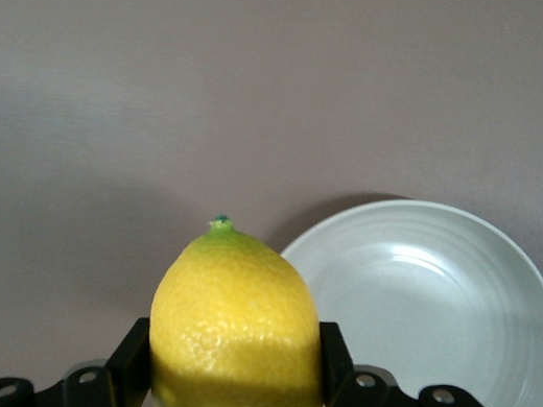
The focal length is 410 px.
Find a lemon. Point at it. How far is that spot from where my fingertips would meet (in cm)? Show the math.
Where the fingertips would meet: pixel (237, 350), depth ≈ 16.4 cm
Lemon: pixel (235, 336), depth ≈ 11.9 cm
Ahead = object depth − fingertip depth = 11.9 − 16.4 = -4.5 cm
Right of the fingertips ≈ 0.2 cm
Down from the fingertips ≈ -2.1 cm
Straight-line distance = √(ahead² + right² + down²) = √((-4.5)² + 0.2² + (-2.1)²) = 5.0 cm
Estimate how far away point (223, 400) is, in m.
0.116
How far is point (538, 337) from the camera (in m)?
0.249
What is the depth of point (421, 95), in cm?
25.9
